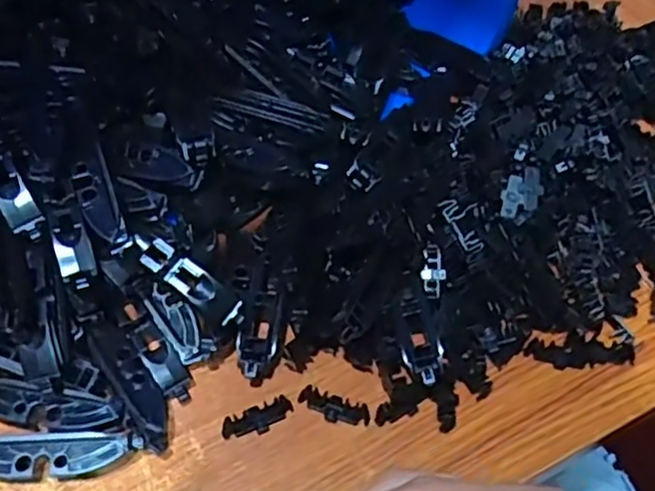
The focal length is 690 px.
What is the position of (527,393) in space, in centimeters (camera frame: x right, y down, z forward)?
(10.3, 7.6, 35.8)

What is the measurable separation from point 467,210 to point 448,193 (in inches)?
0.73

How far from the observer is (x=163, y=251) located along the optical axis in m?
0.338

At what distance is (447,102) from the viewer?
44.2 centimetres

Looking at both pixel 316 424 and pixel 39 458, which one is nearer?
pixel 39 458

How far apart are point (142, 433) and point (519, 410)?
0.186 m

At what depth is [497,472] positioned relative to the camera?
1.101 feet

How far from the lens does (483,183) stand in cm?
40.2

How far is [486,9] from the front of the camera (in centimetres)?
46.6

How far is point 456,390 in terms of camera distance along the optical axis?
354 mm

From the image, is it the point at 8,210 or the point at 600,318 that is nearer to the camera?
the point at 8,210

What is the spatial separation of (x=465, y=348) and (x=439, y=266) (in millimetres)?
46

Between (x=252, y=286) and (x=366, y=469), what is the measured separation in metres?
0.109

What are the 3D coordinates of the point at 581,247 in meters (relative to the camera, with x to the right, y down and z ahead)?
(0.143, 0.001, 0.393)

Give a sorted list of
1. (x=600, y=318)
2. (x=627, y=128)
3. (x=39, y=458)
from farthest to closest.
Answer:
(x=627, y=128) > (x=600, y=318) > (x=39, y=458)

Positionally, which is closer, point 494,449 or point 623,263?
point 494,449

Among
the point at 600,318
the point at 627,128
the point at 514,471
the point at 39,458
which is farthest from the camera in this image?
the point at 627,128

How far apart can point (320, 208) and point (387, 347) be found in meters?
0.086

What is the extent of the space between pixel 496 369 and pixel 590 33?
274 millimetres

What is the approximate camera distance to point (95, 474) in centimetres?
31.4

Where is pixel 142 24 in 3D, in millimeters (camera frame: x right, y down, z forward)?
(-101, -120, 371)

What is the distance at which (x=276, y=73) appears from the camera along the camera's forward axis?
14.73 inches

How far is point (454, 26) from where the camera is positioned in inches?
19.31
